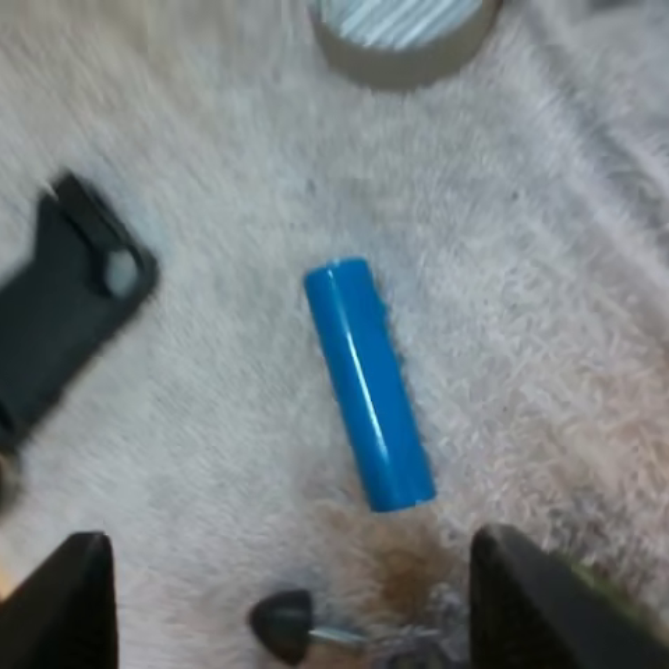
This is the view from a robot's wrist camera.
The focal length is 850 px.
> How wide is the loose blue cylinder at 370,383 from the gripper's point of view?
1.7 centimeters
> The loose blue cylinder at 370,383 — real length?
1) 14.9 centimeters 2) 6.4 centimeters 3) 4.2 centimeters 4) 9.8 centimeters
2) 6.4 centimeters
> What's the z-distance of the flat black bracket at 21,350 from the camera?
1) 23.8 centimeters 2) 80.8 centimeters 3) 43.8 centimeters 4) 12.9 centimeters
1) 23.8 centimeters
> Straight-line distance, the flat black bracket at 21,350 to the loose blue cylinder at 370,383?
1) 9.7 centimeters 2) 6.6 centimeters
1) 9.7 centimeters
